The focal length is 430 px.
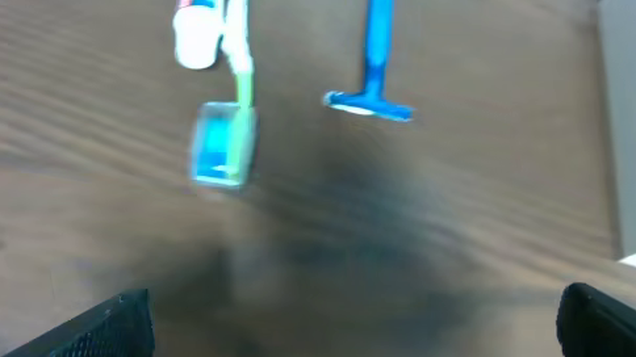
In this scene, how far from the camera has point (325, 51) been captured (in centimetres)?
22.9

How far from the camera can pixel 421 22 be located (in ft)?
0.82

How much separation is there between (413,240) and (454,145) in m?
0.06

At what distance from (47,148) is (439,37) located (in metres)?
0.21

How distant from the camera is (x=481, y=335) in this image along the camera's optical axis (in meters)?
0.18

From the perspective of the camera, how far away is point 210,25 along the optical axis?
204mm

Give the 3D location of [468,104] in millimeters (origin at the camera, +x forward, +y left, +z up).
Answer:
(230, -84, 41)

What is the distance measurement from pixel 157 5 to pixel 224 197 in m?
0.11

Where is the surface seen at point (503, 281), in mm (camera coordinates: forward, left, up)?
(191, -85, -47)

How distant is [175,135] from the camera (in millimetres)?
197

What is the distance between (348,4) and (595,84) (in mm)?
161

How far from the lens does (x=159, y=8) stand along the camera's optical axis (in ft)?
0.74

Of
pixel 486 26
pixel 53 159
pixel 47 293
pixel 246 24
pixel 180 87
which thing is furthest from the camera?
pixel 486 26

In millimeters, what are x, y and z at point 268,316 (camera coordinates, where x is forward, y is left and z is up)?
(172, 19, -54)

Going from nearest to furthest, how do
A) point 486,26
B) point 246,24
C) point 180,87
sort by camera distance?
point 180,87, point 246,24, point 486,26

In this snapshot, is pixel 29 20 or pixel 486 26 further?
pixel 486 26

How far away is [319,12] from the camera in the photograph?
240mm

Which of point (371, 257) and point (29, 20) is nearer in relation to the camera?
point (371, 257)

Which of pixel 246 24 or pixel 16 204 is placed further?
pixel 246 24

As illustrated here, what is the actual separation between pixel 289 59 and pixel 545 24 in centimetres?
17.6

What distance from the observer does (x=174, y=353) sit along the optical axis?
16.2 cm

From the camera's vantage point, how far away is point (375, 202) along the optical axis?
0.20 m

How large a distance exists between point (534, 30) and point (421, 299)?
0.636ft
